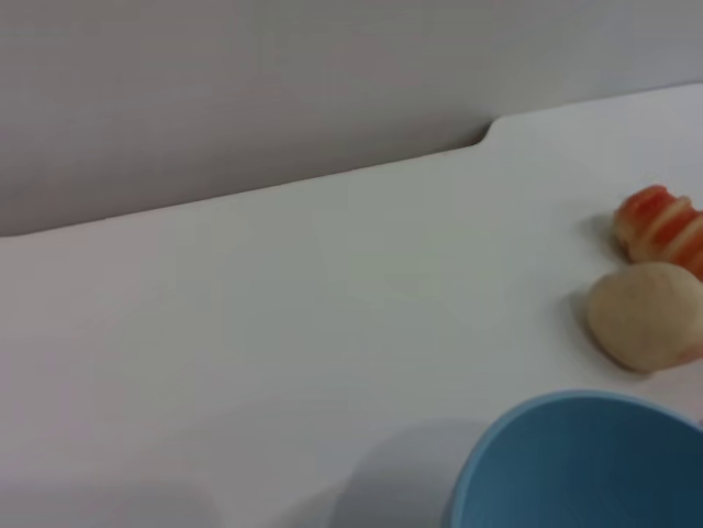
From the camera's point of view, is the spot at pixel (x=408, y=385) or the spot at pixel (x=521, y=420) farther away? the spot at pixel (x=408, y=385)
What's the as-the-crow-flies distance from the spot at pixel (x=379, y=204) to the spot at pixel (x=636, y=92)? ~360mm
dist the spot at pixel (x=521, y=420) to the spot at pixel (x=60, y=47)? ~227mm
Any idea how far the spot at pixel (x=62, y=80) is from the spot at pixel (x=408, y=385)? ~199mm
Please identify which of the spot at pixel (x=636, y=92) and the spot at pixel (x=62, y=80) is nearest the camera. the spot at pixel (x=62, y=80)
